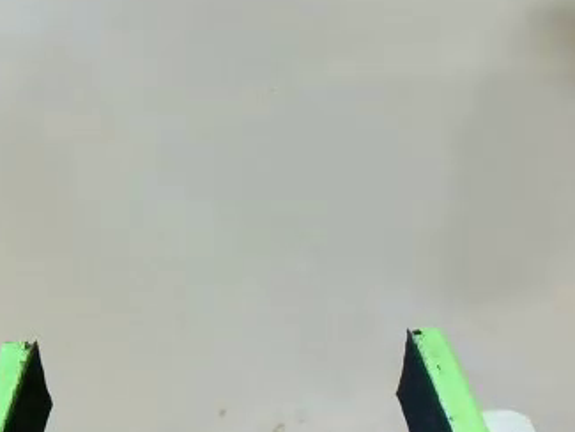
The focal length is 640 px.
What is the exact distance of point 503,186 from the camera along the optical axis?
304 mm

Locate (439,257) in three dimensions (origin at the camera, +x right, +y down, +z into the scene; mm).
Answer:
(70, 19, 292)

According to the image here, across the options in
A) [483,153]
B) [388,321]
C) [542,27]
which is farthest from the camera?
[542,27]

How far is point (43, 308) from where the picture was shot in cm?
31.8

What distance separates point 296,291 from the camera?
0.297 m

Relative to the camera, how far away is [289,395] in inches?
10.69

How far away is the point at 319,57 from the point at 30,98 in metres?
0.199

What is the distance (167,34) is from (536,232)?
26.9 centimetres

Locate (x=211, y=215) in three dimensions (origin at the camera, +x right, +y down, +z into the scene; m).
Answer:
(-0.039, 0.000, 0.330)

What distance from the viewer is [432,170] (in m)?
0.317

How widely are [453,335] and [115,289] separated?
166 millimetres

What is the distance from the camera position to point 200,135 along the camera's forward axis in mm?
361

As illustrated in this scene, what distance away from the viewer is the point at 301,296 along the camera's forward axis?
0.969ft

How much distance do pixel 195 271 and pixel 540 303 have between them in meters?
0.164

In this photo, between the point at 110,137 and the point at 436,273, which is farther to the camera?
the point at 110,137

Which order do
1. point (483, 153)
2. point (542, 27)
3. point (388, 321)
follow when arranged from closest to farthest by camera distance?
point (388, 321), point (483, 153), point (542, 27)

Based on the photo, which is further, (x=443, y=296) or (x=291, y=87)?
(x=291, y=87)

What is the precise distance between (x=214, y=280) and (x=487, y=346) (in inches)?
5.16

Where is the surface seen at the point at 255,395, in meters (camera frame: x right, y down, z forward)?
(-0.012, 0.078, 0.274)

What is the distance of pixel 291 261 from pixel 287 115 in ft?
0.297

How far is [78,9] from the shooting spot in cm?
45.8

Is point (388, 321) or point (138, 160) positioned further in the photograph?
point (138, 160)

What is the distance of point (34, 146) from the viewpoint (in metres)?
0.385
